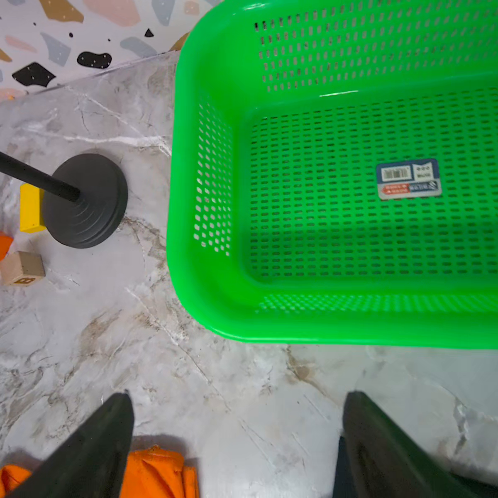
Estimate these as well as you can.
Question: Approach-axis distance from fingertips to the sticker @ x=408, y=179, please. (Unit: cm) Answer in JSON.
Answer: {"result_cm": 20.6}

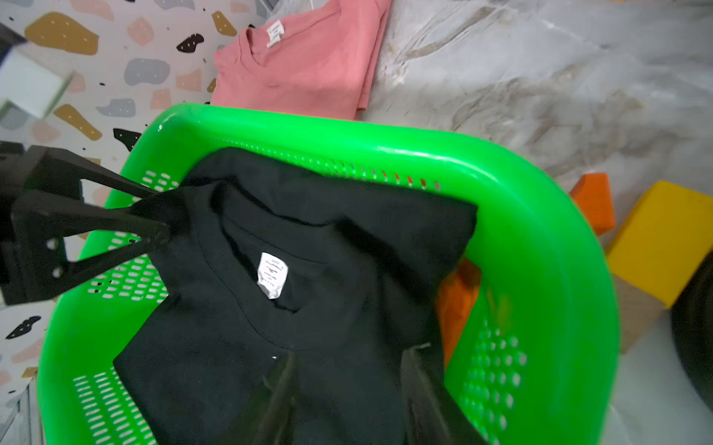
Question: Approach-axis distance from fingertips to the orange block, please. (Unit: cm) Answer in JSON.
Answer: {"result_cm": 6.5}

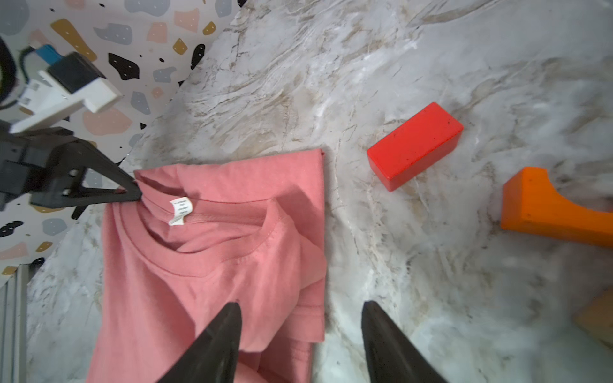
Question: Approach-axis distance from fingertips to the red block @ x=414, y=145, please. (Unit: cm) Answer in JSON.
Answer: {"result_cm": 8.6}

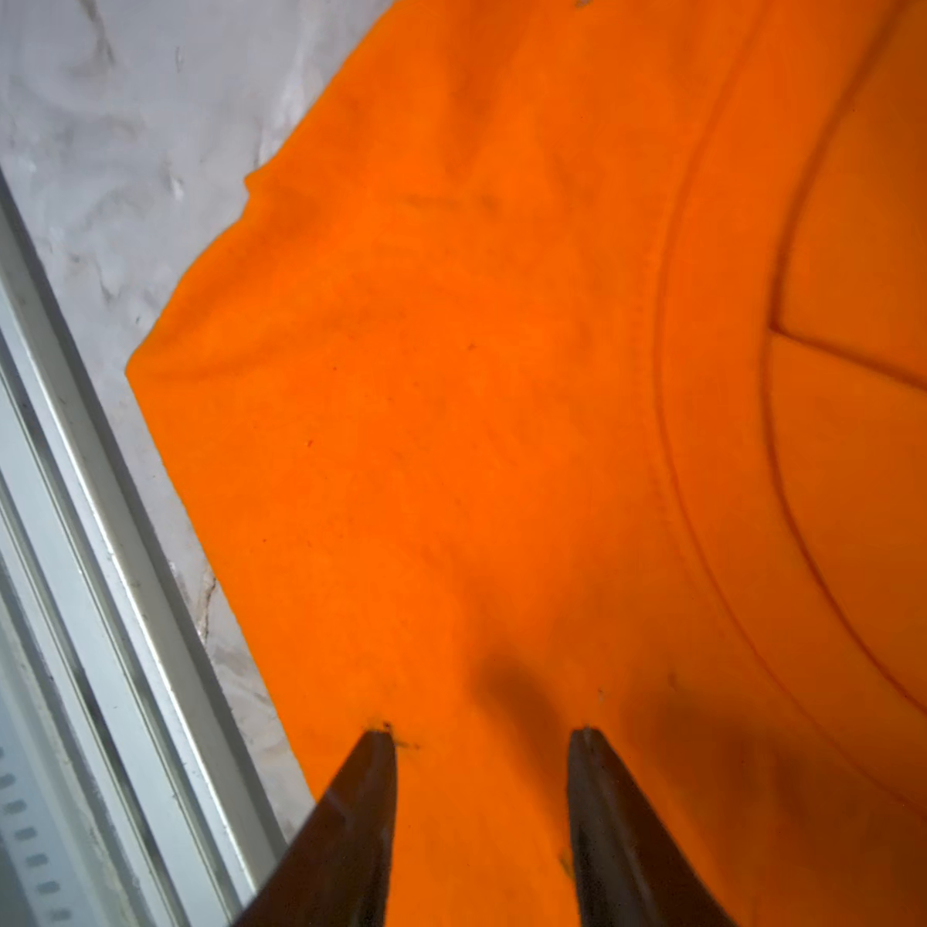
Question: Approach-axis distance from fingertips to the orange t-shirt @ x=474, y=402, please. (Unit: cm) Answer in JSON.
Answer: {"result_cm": 4.5}

